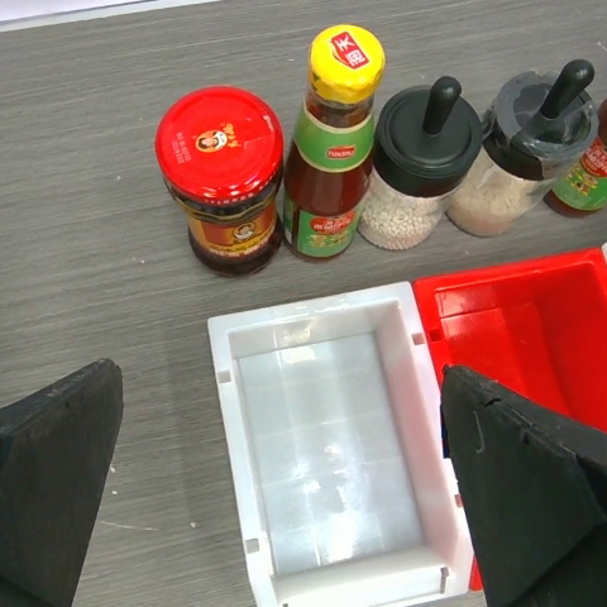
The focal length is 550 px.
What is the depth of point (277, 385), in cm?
37.6
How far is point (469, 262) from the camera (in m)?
0.408
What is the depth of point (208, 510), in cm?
35.4
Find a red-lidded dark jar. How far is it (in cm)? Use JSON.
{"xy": [220, 151], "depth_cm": 27.6}
